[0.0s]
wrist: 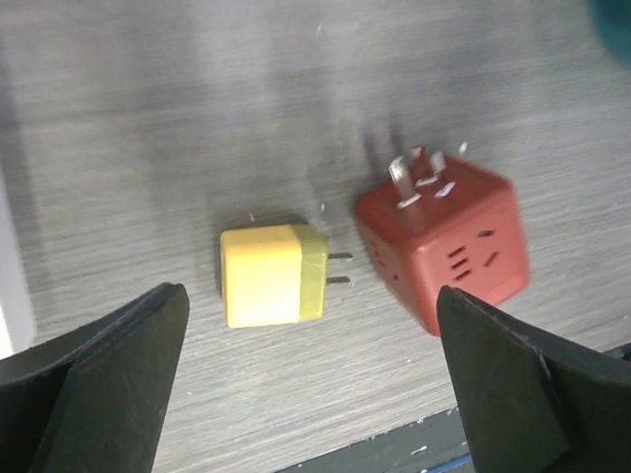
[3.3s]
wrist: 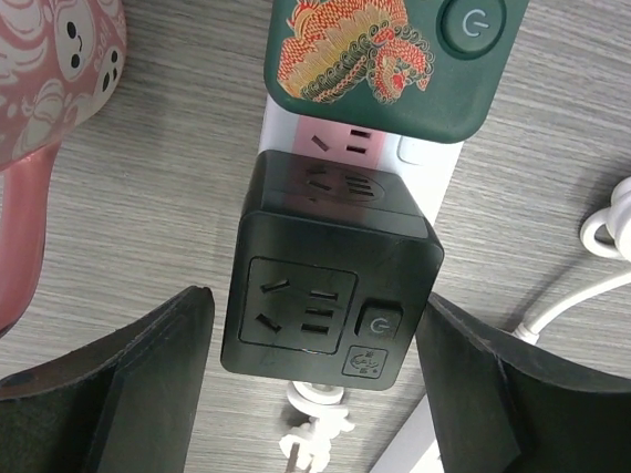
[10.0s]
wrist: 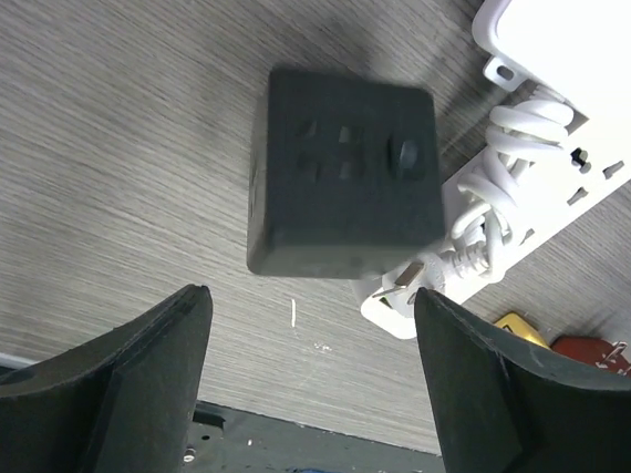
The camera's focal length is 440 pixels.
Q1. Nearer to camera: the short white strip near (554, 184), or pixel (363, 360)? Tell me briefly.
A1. The short white strip near (554, 184), by the look of it.

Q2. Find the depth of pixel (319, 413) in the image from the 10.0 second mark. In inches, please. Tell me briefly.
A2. Approximately 13.3 in.

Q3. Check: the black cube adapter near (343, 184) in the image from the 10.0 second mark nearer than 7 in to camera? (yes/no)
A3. yes

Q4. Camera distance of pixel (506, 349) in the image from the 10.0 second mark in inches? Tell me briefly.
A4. The depth is 3.4 in.

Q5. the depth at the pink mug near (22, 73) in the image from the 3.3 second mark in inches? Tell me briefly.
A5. I'd say 4.0 in.

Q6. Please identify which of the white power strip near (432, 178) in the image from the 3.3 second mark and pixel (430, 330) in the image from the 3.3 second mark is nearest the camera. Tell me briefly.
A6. Pixel (430, 330) in the image from the 3.3 second mark is in front.

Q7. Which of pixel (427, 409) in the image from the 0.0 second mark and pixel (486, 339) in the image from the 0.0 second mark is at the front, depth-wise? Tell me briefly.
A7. The closer one is pixel (486, 339) in the image from the 0.0 second mark.

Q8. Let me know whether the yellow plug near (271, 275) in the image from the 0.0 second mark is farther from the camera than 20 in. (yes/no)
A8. no

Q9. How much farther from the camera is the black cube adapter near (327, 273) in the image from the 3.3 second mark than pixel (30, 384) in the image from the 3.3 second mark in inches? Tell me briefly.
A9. By about 2.1 in.

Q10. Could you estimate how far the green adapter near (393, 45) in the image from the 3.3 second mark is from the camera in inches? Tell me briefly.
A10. Roughly 3.8 in.

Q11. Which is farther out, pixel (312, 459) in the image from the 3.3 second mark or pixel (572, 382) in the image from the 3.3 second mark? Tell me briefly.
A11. I think pixel (312, 459) in the image from the 3.3 second mark.

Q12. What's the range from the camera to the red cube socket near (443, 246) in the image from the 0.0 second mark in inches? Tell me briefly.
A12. Estimated at 6.7 in.

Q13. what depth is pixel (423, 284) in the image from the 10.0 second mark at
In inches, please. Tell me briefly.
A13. It's 8.2 in away.

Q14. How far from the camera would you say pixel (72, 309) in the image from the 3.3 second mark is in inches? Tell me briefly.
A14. Estimated at 9.1 in.

